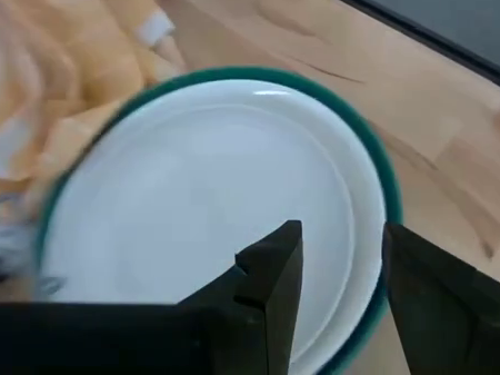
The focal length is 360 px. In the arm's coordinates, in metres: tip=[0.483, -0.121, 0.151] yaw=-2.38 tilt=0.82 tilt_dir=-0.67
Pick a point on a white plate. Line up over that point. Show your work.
White plate: at (233, 158)
Going straight down, the gripper lands at: (346, 296)
Error right in the image ≈ -0.079 m
Error up in the image ≈ 0.104 m
Image right, in the arm's axes = (cos(yaw), sin(yaw)) = (cos(-2.38), sin(-2.38)) = (-0.724, -0.690)
Image up, in the arm's axes = (-sin(yaw), cos(yaw)) = (0.690, -0.724)
Move = error right · image right + error up · image up = -0.079 · (-0.724, -0.690) + 0.104 · (0.690, -0.724) = (0.129, -0.021) m
New position = tip + move = (0.483, -0.121) + (0.129, -0.021) = (0.612, -0.142) m
Distance to move = √(0.129² + (-0.021)²) = 0.131 m
Lined up before moving (within 0.02 m)? 0.131 ≥ 0.02, so no
